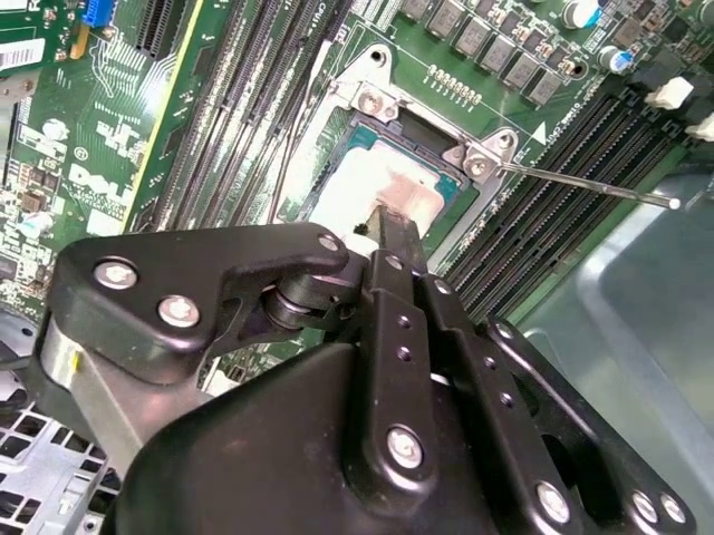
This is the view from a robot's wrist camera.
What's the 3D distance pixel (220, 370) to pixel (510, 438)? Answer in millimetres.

182 millimeters.

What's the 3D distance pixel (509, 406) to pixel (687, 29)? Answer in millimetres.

144 millimeters.

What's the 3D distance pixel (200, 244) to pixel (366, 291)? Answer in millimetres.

40 millimeters.

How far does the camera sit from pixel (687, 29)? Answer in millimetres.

144 millimeters.

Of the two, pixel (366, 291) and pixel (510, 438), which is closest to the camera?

Pixel (510, 438).

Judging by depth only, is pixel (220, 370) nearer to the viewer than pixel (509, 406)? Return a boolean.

False

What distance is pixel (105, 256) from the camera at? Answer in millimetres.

74 millimeters.

